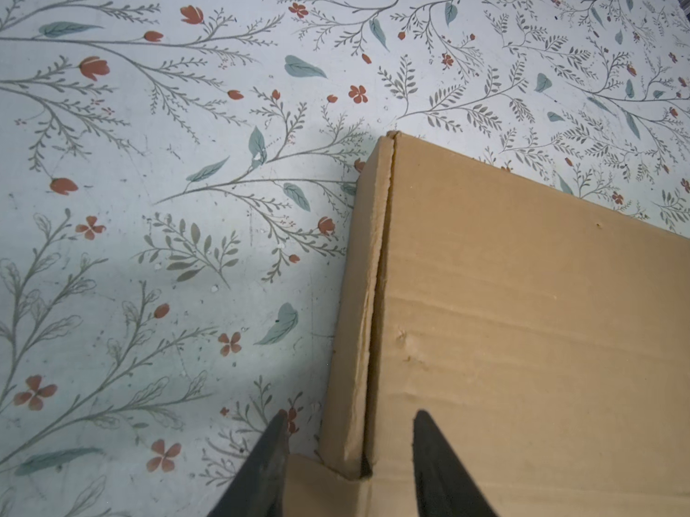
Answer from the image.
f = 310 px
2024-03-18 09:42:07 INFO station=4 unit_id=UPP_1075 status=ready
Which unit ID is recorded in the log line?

The unit ID in the log line is UPP_1075.

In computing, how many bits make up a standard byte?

Eight bits

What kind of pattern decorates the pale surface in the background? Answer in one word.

Floral

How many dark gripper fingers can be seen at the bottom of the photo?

Two fingers

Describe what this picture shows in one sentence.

A plain brown cardboard box lies on a pale surface printed with leafy sprigs and small red flowers, with two dark gripper fingers at the bottom edge.

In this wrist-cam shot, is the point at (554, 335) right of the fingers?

Yes.

